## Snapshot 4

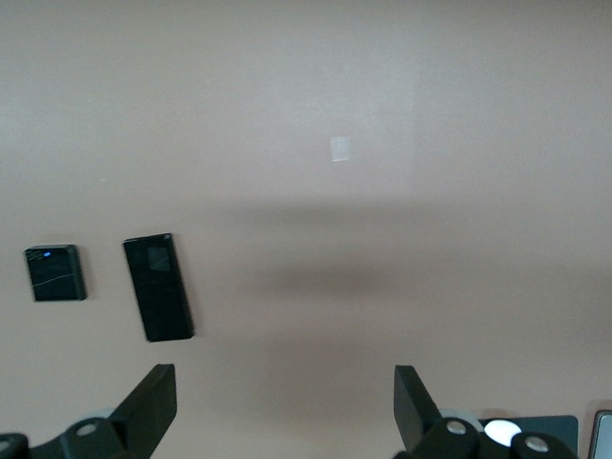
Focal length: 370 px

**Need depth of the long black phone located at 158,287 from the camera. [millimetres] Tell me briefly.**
Depth: 524 mm.

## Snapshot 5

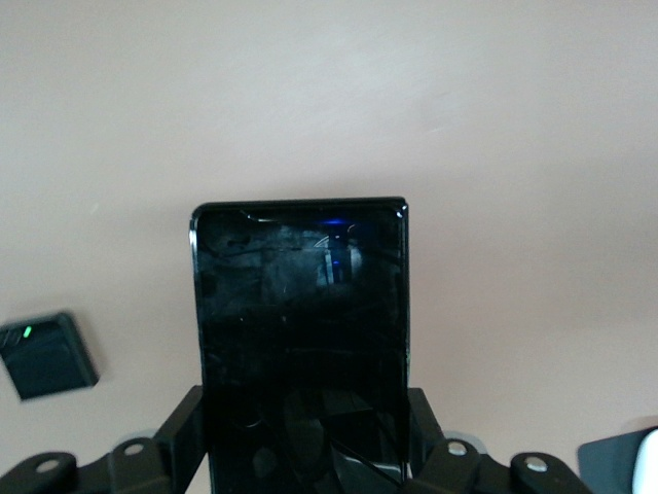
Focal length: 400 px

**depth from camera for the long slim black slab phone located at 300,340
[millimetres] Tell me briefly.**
Looks like 132 mm.

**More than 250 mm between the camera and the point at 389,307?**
No

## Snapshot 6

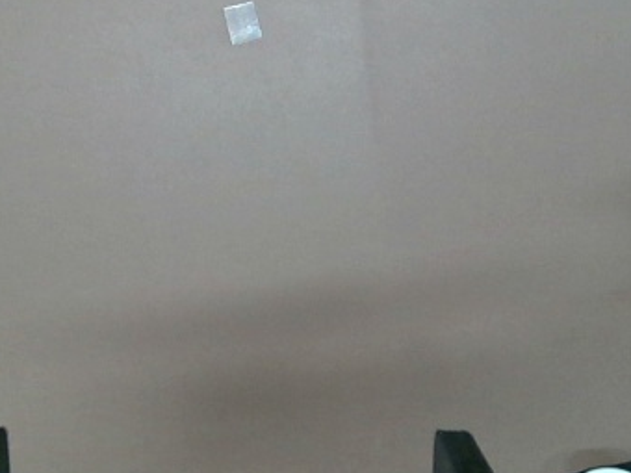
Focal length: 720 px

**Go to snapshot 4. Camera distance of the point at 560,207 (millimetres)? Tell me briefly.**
Its depth is about 463 mm.

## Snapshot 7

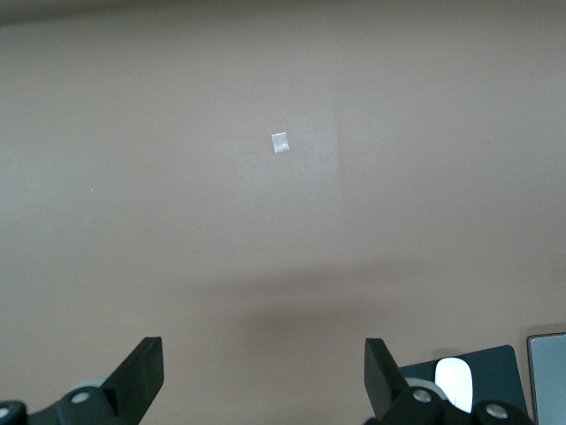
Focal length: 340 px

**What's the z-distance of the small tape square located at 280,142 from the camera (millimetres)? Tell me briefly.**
That's 557 mm.

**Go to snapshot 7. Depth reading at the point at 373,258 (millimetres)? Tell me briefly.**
About 559 mm.

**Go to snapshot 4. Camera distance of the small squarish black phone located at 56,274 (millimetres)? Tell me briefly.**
Close to 532 mm.

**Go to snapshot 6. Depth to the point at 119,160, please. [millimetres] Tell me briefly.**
The camera is 555 mm from the point at 119,160.

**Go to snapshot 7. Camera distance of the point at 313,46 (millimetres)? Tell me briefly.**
That's 546 mm.

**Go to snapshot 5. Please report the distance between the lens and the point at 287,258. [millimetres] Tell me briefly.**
Looks like 129 mm.

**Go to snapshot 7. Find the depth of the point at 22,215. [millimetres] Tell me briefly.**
That's 582 mm.

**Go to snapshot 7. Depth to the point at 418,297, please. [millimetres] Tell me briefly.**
It's 559 mm away.

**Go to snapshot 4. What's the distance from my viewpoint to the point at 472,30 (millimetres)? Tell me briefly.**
About 428 mm from the camera.

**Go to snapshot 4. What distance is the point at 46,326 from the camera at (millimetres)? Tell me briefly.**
Looks like 567 mm.

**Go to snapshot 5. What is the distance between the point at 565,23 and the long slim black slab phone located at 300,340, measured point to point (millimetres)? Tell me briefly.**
My estimate is 373 mm.

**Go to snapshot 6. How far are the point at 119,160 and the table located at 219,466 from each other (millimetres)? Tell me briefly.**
Best guess: 258 mm.

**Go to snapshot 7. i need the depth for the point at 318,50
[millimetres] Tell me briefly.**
546 mm, roughly.

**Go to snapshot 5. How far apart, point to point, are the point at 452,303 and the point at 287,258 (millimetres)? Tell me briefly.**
approx 314 mm

